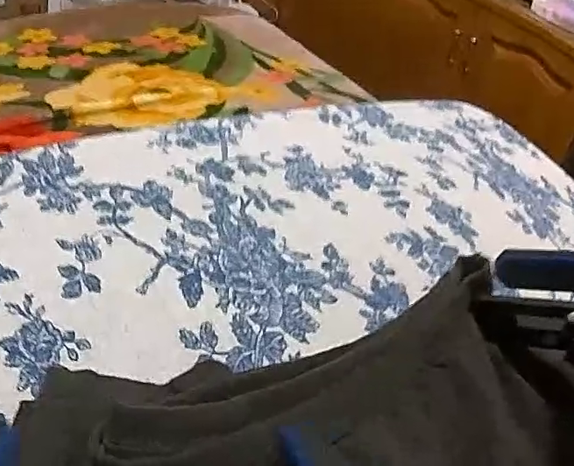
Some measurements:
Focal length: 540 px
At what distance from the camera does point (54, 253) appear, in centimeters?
Around 20 cm.
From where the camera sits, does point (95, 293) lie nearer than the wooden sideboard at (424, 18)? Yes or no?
Yes
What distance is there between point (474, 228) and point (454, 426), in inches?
That's roughly 6 in.
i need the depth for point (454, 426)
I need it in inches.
6 in from the camera.
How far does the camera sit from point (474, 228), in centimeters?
Maybe 30 cm.
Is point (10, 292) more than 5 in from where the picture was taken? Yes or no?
Yes
